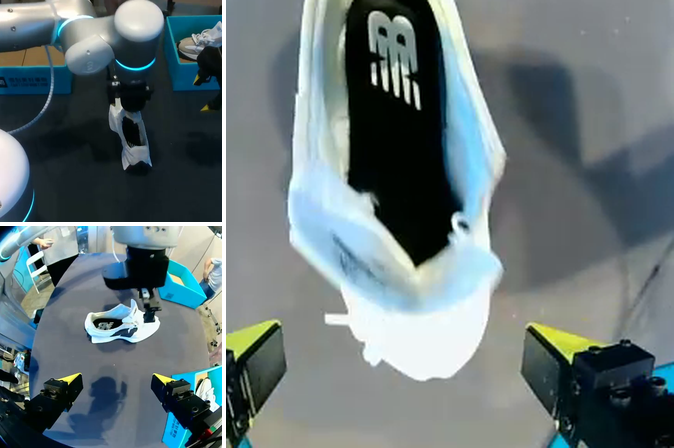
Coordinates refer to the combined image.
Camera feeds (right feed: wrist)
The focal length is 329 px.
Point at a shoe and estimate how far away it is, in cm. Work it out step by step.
Position in the image: (318, 122)
Edge pixels: (293, 138), (502, 145)
Span in pixels = sqrt((502 - 293)^2 + (145 - 138)^2) = 209 px
Actual span: about 8.6 cm
Depth = focal length * actual span / span in pixels = 329 * 8.6 / 209 = 13.5 cm
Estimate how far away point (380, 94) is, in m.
0.180
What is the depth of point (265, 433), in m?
0.314
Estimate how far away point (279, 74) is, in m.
0.213
